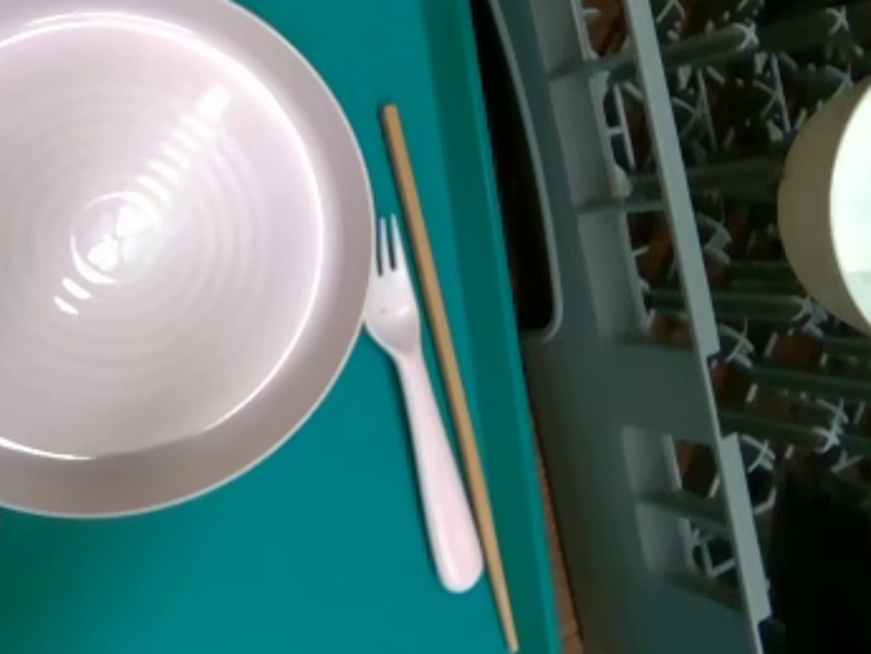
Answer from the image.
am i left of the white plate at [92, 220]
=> No
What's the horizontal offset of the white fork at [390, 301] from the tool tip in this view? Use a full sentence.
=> The lateral offset of the white fork at [390, 301] from the gripper fingertips is 3 millimetres to the right.
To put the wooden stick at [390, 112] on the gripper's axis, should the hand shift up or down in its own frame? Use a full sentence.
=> In the tool frame, pointing straight at the wooden stick at [390, 112] requires the gripper to move down.
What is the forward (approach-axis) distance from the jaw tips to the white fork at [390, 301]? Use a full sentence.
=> Ignoring sideways offset, the white fork at [390, 301] is ahead of the fingertips along the gripper's pointing direction by 209 millimetres.
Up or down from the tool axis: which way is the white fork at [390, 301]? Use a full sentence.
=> In the end effector's frame, pointing straight at the white fork at [390, 301] requires the gripper to move down.
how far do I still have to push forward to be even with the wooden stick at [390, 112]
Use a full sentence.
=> The axial distance from the jaws to the wooden stick at [390, 112] is 249 millimetres.
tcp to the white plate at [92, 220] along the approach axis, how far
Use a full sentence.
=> The approach depth from the fingertips to the white plate at [92, 220] is about 187 millimetres.
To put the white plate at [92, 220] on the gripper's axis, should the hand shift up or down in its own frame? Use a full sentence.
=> For pointing at the white plate at [92, 220], the required vertical shift in gripper coordinates is down.
